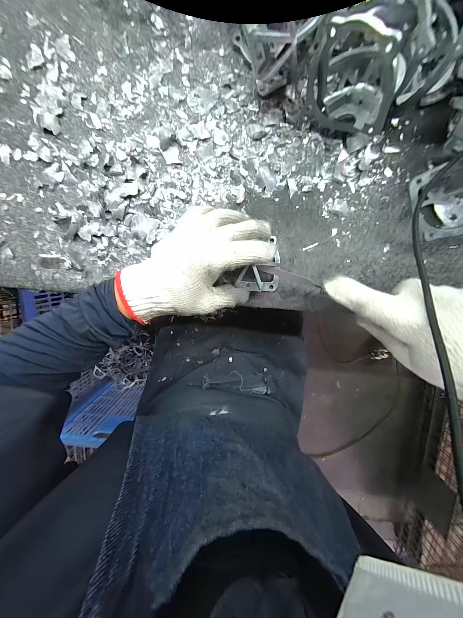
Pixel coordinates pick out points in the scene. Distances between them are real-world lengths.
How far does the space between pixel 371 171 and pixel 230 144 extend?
0.182 metres

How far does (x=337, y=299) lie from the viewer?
22.3 cm

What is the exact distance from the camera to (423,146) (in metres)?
0.254

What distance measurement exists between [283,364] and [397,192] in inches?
12.65

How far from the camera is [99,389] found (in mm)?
1064

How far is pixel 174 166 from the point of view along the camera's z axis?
271 millimetres

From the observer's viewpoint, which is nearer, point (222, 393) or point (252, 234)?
point (252, 234)

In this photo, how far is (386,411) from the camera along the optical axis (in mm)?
1344

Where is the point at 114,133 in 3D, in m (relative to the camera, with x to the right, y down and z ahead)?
(-0.152, -0.227, 0.268)

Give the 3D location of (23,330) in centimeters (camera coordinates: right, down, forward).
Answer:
(-23.0, 2.4, 22.9)

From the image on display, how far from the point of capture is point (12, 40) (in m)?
0.254

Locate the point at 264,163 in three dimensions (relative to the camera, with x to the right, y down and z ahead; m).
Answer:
(0.042, -0.185, 0.264)

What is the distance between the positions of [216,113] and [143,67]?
0.340 ft

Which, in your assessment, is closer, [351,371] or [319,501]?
[319,501]

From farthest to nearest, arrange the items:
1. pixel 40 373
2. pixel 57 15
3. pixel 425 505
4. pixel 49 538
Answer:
1. pixel 425 505
2. pixel 57 15
3. pixel 40 373
4. pixel 49 538

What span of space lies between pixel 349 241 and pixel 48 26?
456 millimetres

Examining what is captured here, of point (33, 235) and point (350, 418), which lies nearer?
point (33, 235)

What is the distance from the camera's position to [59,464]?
0.637ft

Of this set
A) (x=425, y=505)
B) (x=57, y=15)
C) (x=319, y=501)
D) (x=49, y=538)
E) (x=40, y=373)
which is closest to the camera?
(x=49, y=538)

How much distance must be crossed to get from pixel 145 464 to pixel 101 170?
0.345 m

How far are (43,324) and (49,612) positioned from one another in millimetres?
219

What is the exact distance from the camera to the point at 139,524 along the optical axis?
13.5 centimetres

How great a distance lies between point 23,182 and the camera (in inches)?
11.19
